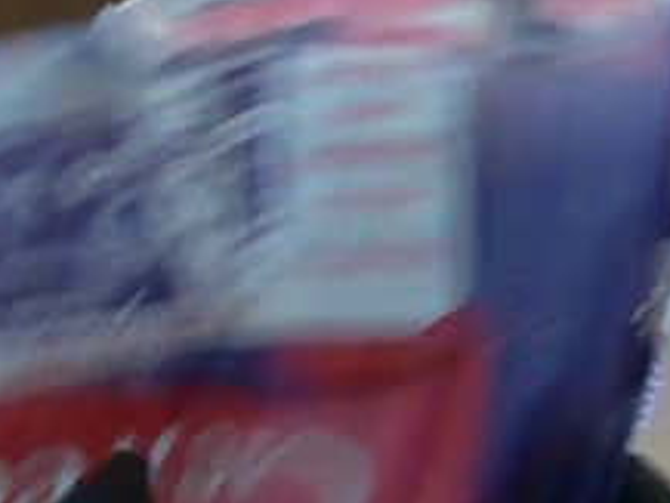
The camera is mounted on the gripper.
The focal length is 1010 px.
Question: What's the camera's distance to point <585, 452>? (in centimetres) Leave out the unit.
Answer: 9.4

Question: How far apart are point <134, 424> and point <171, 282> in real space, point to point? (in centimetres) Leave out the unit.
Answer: 1.4

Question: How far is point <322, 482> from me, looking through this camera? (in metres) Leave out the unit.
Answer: 0.094

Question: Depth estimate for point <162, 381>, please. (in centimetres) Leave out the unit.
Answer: 9.9

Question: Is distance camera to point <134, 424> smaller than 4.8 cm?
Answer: no

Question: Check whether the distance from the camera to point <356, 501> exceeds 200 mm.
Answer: no

